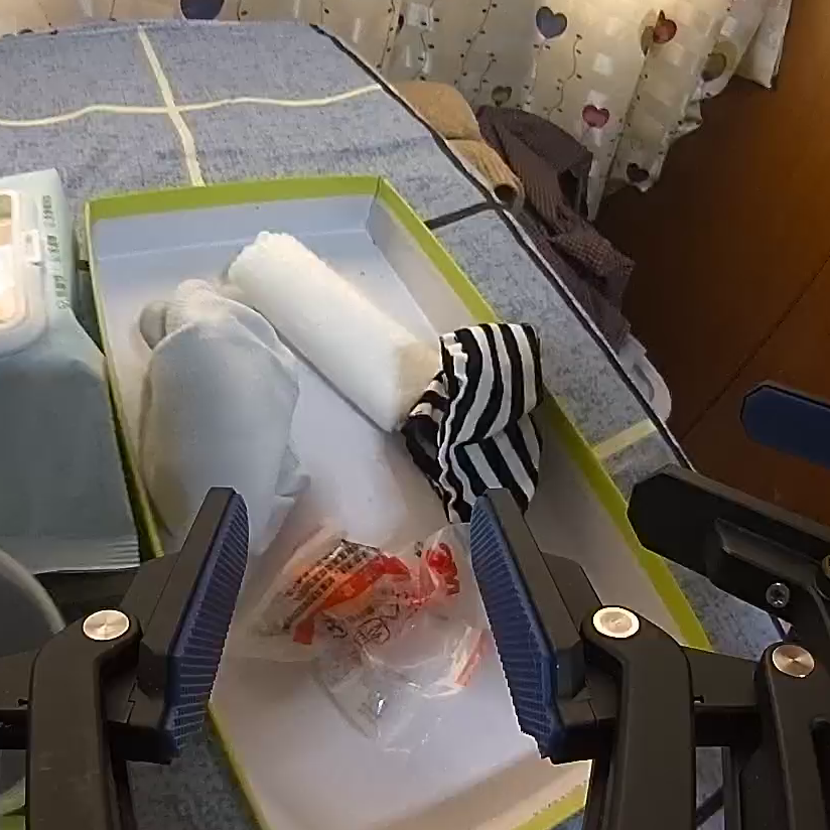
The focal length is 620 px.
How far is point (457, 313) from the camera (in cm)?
27.6
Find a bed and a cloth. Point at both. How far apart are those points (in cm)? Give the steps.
Bed: pixel (258, 95), depth ≈ 42.1 cm
Cloth: pixel (218, 407), depth ≈ 18.1 cm
Offset in the image plane ≈ 20.3 cm
Depth offset = 42.1 - 18.1 = 24.0 cm
Distance = √(offset in the image plane² + depth offset²) = √(20.3² + 24.0²) = 31.4 cm
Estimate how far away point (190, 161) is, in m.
0.34
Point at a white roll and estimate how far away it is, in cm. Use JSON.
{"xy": [328, 326], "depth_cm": 24.6}
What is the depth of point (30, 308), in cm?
15.8
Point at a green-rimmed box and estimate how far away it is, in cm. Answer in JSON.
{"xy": [559, 498], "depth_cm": 22.8}
